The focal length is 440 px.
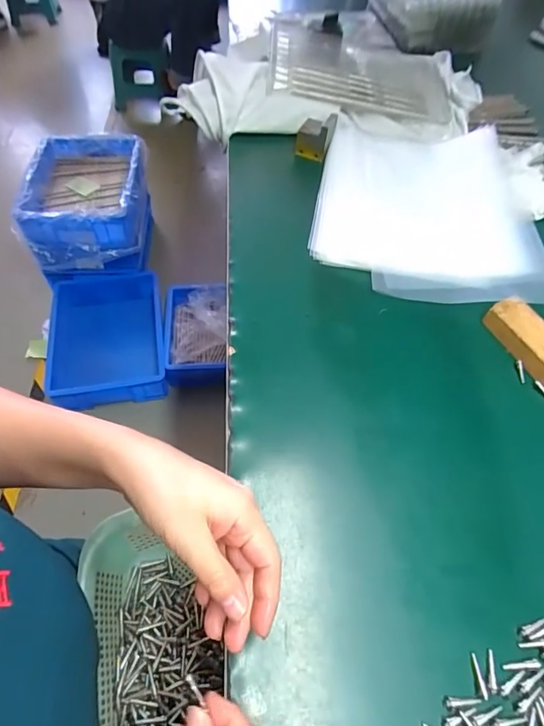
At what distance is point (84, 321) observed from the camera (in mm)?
1381

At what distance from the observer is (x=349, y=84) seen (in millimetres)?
638

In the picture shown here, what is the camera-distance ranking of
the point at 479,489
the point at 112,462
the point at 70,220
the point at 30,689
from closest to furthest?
the point at 30,689 < the point at 112,462 < the point at 479,489 < the point at 70,220

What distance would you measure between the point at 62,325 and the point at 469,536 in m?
1.336

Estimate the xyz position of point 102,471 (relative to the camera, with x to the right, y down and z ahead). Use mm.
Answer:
(-109, 69, 281)

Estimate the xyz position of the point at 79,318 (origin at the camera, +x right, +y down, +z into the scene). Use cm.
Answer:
(-60.7, -14.2, 137.0)

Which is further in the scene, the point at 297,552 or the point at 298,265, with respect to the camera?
the point at 298,265

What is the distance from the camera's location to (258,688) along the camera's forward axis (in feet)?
0.939

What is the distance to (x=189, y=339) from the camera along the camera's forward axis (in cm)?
120.8

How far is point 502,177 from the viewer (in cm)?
58.4

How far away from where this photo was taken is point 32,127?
2.092 m

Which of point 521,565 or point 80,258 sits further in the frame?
point 80,258

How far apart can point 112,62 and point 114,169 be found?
0.805 meters

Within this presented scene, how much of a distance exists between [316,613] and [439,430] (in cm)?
18.9

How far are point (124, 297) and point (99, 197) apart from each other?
29.4cm

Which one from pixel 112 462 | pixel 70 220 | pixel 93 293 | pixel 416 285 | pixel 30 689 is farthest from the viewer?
pixel 93 293

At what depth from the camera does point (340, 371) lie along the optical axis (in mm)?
432

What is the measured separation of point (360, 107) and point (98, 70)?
1.708 meters

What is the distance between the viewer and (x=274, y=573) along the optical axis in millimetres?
274

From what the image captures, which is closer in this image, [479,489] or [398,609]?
[398,609]

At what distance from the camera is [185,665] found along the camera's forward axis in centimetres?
38.5

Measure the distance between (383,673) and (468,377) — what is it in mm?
265

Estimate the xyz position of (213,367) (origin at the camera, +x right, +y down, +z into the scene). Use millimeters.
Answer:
(-158, 12, 1177)
